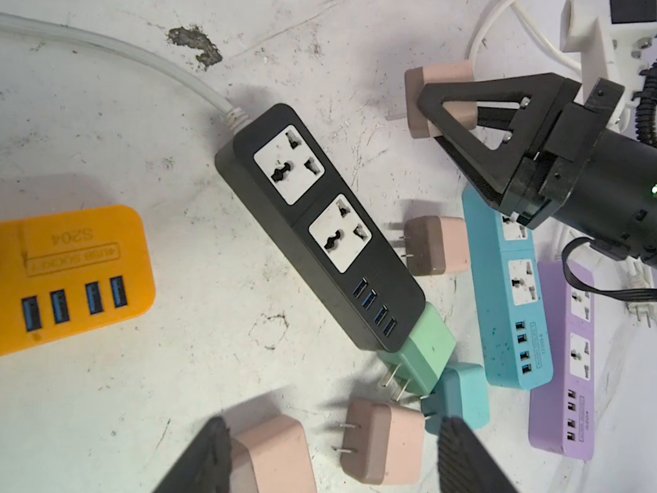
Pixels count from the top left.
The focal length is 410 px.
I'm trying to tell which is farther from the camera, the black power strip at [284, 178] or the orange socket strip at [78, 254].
black power strip
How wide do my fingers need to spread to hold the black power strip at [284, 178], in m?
0.056
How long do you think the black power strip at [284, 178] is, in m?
0.159
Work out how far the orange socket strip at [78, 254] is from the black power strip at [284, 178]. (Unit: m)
0.107
